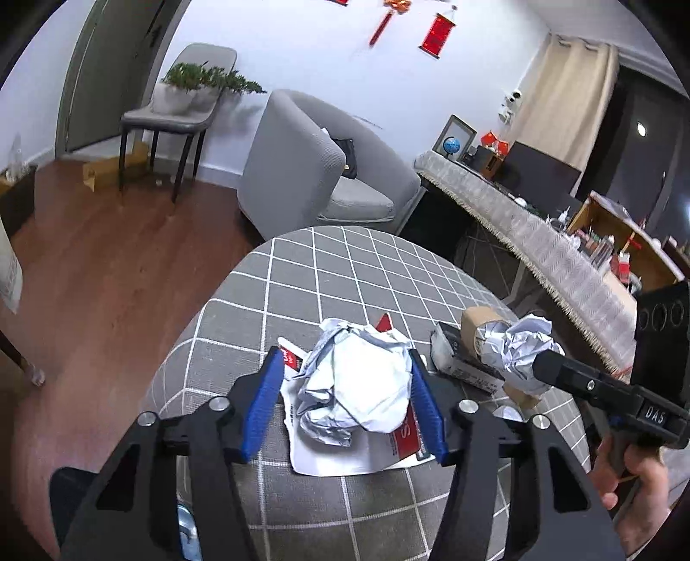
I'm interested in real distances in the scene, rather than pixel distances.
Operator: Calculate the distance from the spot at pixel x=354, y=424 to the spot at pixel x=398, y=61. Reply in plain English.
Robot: It comes to 170.4 cm.
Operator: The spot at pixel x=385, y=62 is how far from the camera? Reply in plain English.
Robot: 109.0 cm, roughly.
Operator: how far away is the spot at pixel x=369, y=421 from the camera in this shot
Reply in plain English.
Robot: Roughly 8.5 cm from the viewpoint.
